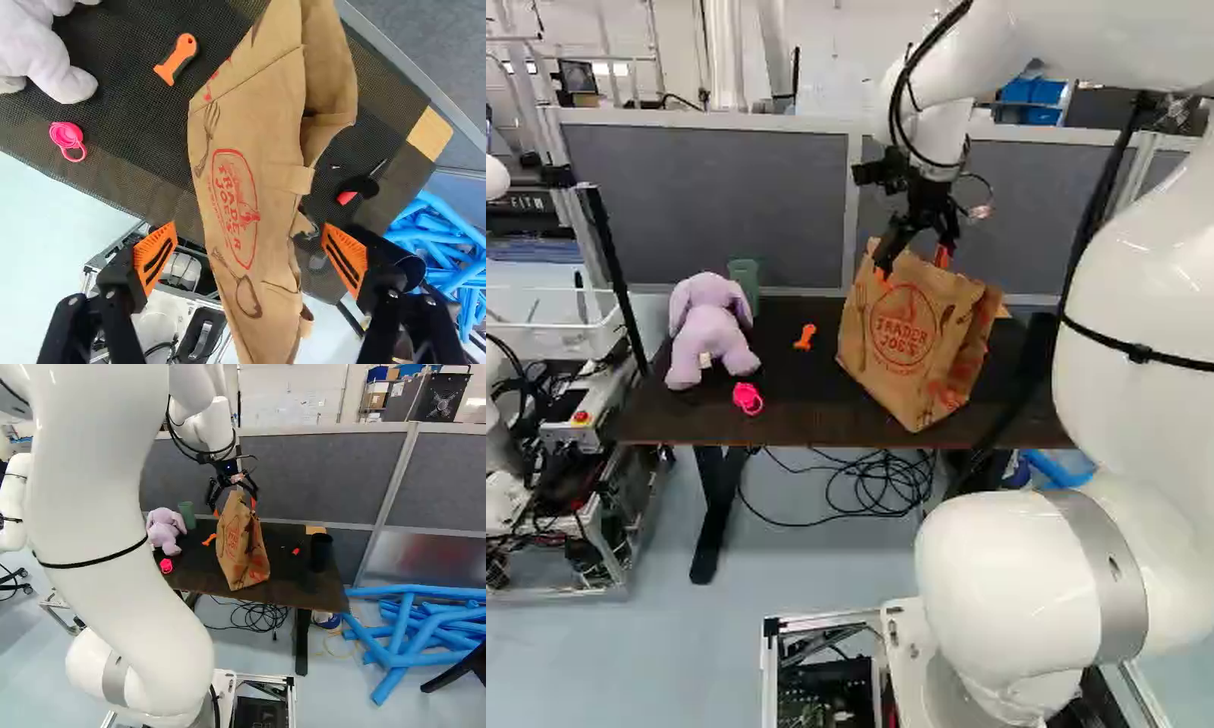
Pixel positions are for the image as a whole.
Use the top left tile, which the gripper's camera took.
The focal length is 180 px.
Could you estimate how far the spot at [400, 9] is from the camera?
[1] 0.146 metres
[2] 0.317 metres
2
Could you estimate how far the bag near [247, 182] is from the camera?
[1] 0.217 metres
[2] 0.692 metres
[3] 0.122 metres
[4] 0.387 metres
1
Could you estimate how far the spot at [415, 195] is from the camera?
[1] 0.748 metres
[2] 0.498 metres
2
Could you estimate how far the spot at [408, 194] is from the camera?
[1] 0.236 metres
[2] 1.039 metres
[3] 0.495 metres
3
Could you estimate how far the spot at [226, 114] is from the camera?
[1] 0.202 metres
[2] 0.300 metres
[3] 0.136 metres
1
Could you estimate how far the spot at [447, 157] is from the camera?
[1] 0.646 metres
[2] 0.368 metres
1
